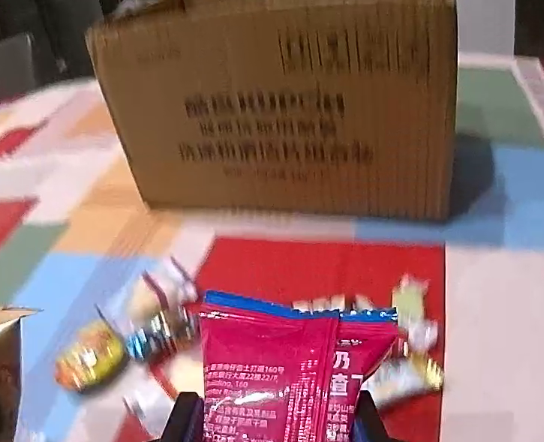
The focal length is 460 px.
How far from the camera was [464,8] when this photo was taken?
46.25 inches

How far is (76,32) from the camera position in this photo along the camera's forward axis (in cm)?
165.7

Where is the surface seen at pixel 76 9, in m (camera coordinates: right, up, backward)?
(-0.766, 0.862, -1.591)

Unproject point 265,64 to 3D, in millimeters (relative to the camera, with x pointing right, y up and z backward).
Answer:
(-3, 90, -257)

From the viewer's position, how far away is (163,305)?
0.890 feet

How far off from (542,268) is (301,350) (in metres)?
0.213

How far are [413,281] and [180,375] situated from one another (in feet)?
0.471

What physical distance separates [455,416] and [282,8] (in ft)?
0.731

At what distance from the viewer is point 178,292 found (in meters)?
0.276

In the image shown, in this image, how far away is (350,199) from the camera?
0.993 feet

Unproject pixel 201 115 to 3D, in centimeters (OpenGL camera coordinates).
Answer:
(-4.5, 6.9, -29.4)

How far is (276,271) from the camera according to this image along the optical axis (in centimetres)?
29.0

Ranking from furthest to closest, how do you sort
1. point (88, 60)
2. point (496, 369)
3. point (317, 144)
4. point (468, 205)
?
point (88, 60) → point (468, 205) → point (317, 144) → point (496, 369)

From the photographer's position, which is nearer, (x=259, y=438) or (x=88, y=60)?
(x=259, y=438)

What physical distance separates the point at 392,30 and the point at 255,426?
20.1 centimetres

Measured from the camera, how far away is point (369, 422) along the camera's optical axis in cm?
9.7

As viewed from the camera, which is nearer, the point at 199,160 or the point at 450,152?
the point at 450,152

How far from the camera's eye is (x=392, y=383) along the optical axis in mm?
201

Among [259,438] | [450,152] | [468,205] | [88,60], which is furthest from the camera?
[88,60]

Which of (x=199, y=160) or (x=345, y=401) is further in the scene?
(x=199, y=160)

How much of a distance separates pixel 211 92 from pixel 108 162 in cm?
22.3

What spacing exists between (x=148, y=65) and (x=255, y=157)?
0.305ft

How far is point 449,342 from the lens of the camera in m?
0.225
